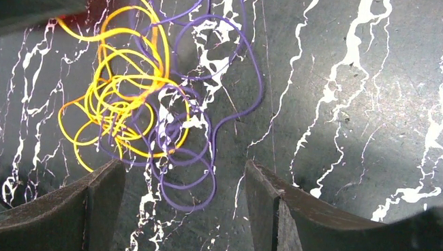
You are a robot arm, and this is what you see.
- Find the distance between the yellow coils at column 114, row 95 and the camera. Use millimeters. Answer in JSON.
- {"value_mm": 291}
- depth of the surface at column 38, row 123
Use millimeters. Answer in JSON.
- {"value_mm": 338}
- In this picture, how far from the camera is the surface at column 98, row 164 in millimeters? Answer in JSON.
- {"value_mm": 298}
